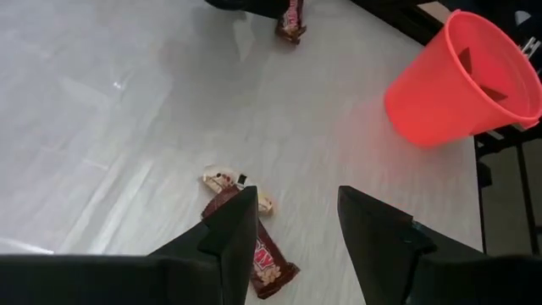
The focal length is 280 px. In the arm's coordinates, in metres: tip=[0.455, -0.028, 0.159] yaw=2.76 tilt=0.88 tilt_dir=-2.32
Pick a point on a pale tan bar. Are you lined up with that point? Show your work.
Pale tan bar: pixel (227, 180)
Where the gripper would land, going straight down: (215, 249)
Offset right in the picture ≈ 0.002 m
Offset up in the picture ≈ 0.059 m
Picture right, in the arm's axes = (cos(yaw), sin(yaw)) = (cos(2.76), sin(2.76)) = (-0.928, 0.372)
Picture up, in the arm's axes = (-sin(yaw), cos(yaw)) = (-0.372, -0.928)
Move = offset right × picture right + offset up × picture up = 0.002 × (-0.928, 0.372) + 0.059 × (-0.372, -0.928) = (-0.024, -0.054) m
Target = tip + move = (0.455, -0.028) + (-0.024, -0.054) = (0.431, -0.082) m
Distance to move = √((-0.024)² + (-0.054)²) = 0.059 m
Lined up (within 0.02 m)? 0.059 ≥ 0.02, so no
